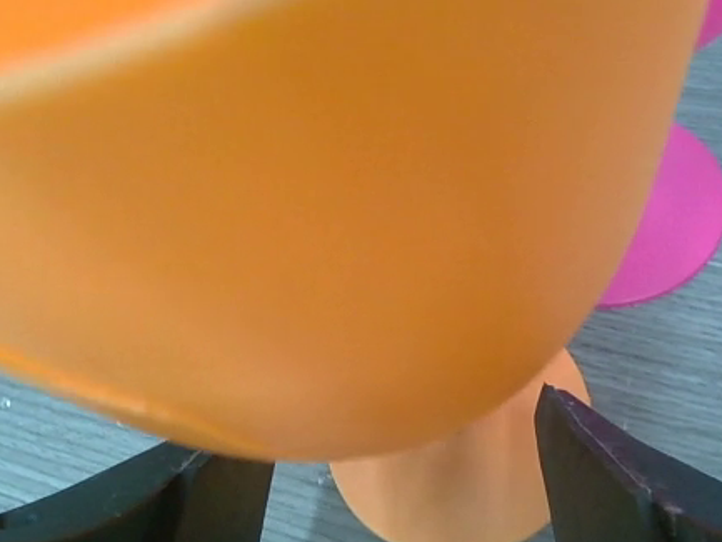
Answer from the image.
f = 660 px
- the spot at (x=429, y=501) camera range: 16.8 cm
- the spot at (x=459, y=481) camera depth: 16.8 cm
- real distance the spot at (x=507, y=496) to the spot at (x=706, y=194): 10.8 cm
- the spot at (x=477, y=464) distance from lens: 16.8 cm
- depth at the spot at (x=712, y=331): 17.2 cm
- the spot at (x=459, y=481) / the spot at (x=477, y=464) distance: 0.7 cm
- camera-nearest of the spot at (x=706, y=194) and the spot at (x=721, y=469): the spot at (x=721, y=469)
